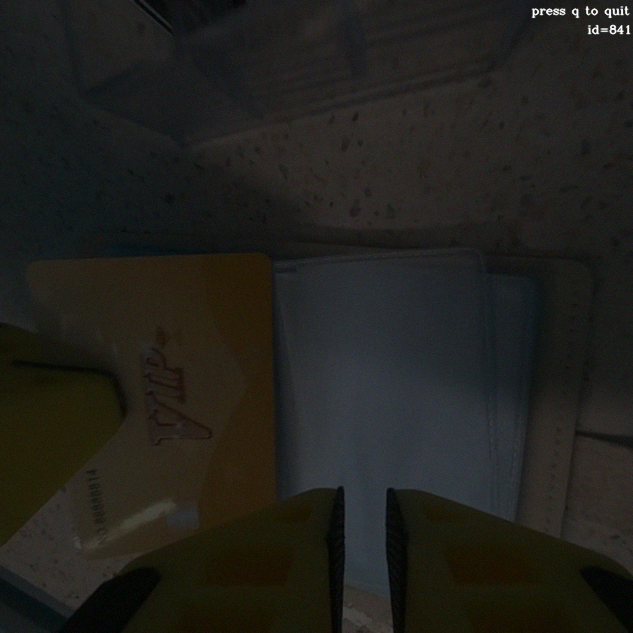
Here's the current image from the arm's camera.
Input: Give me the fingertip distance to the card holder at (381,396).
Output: The gap between the jaw tips and the card holder at (381,396) is about 4.8 centimeters.
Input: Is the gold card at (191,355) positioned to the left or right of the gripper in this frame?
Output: Aligning the TCP with the gold card at (191,355) requires a shift to the left.
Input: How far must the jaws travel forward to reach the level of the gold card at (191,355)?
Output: The gripper's remaining advance to be level with the gold card at (191,355) is 4.7 centimeters.
